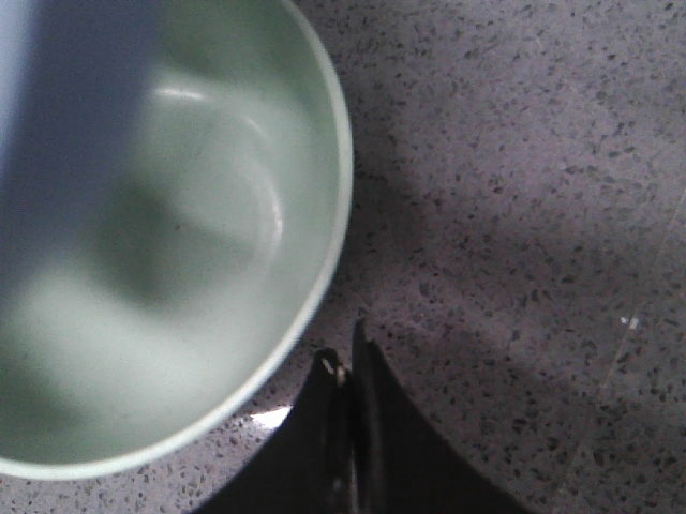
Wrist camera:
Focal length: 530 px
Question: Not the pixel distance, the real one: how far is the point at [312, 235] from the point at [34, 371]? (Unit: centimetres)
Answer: 8.7 cm

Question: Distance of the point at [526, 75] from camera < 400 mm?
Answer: yes

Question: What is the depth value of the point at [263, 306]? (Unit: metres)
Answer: 0.162 m

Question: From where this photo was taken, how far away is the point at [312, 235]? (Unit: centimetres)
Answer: 16.2 cm

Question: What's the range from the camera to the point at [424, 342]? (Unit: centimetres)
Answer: 16.0 cm

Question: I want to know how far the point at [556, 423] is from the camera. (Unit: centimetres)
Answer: 15.0 cm

